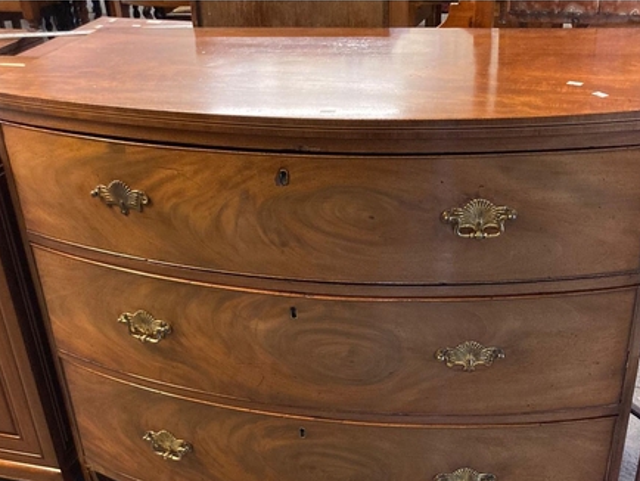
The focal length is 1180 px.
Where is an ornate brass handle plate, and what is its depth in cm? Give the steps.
Position in the image: (478, 219)
Endpoints: (443, 220), (516, 216)
Apparent size = √((516 - 443)² + (220 - 216)²) = 73 px
True size ≈ 10.6 cm
Depth = focal length × true size / apparent size = 1180 × 10.6 / 73 = 171.3 cm
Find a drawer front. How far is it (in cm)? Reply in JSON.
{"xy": [344, 210], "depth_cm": 172.4}
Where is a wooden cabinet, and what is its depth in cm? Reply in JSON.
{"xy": [354, 266], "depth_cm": 176.7}
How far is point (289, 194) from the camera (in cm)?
172.7
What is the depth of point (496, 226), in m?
1.708
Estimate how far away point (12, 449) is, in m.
2.286
